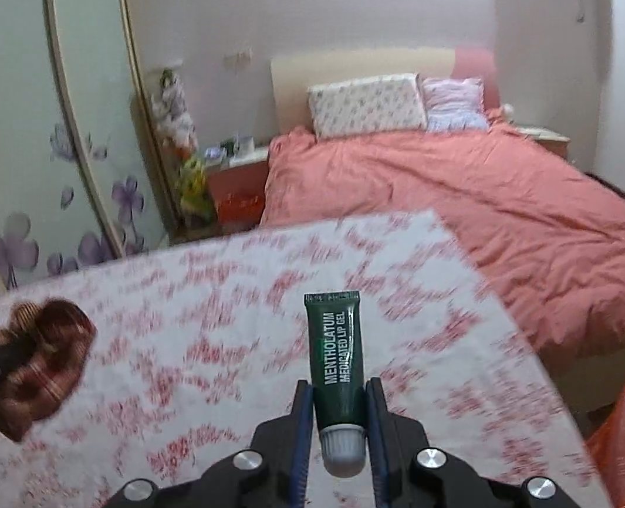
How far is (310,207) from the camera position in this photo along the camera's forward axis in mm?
1221

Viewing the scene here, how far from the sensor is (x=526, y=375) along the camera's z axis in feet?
0.709

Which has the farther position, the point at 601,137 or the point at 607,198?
the point at 601,137

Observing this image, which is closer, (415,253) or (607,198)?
(415,253)

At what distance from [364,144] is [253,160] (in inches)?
25.51

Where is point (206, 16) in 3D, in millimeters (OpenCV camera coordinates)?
(-710, -1577, 1910)

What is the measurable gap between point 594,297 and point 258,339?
0.705m

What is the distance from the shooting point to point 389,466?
0.229ft

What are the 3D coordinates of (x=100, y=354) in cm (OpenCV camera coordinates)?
(-21.9, 9.3, 31.1)

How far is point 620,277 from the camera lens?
62.8cm

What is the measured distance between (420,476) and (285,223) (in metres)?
1.112

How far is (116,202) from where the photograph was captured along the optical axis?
1.768 meters

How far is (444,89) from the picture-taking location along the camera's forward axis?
2.026m

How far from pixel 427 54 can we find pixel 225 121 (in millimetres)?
1383

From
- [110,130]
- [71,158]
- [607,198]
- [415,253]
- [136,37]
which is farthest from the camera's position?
[136,37]

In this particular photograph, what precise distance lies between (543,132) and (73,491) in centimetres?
286.8

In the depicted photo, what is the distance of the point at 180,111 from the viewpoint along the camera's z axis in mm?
2060

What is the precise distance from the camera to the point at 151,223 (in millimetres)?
2186

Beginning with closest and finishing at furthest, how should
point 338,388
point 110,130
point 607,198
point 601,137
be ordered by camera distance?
point 338,388 → point 607,198 → point 110,130 → point 601,137

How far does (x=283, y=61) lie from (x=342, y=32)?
1.387 ft

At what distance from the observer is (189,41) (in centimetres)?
198.7

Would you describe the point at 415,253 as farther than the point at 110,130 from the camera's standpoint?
No

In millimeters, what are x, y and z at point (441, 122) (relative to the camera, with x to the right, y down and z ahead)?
(757, -825, 1998)
